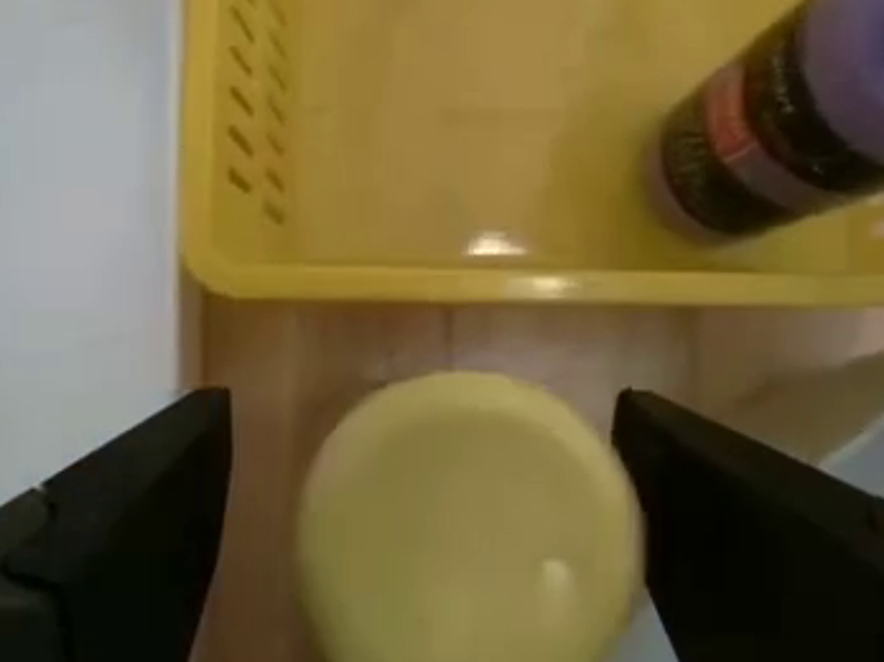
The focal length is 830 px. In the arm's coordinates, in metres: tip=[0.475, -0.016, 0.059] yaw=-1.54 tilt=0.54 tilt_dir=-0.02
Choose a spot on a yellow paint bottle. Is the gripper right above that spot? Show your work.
Yellow paint bottle: at (470, 546)
Where the gripper would land: (426, 423)
Gap right in the image: about -0.001 m
Gap up in the image: about -0.011 m
Image right, in the arm's axes = (cos(yaw), sin(yaw)) = (cos(-1.54), sin(-1.54)) = (0.031, -1.000)
Image up, in the arm's axes = (-sin(yaw), cos(yaw)) = (1.000, 0.031)
Move = gap right * image right + gap up * image up = -0.001 * (0.031, -1.000) + (-0.011) * (1.000, 0.031) = (-0.011, 0.001) m
New position = tip + move = (0.475, -0.016) + (-0.011, 0.001) = (0.464, -0.015) m
Length of the move = sqrt((-0.011)^2 + 0.001^2) = 0.011 m
Lined up (within 0.02 m)? 0.011 < 0.02, so yes
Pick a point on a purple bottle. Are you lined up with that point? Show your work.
Purple bottle: at (857, 75)
Where the gripper would land: (426, 423)
Gap right in the image: about 0.057 m
Gap up in the image: about 0.047 m
Image right, in the arm's axes = (cos(yaw), sin(yaw)) = (cos(-1.54), sin(-1.54)) = (0.031, -1.000)
Image up, in the arm's axes = (-sin(yaw), cos(yaw)) = (1.000, 0.031)
Move = gap right * image right + gap up * image up = 0.057 * (0.031, -1.000) + 0.047 * (1.000, 0.031) = (0.049, -0.056) m
New position = tip + move = (0.475, -0.016) + (0.049, -0.056) = (0.524, -0.072) m
Length of the move = sqrt(0.049^2 + (-0.056)^2) = 0.074 m
Lined up (within 0.02 m)? 0.074 >= 0.02, so no
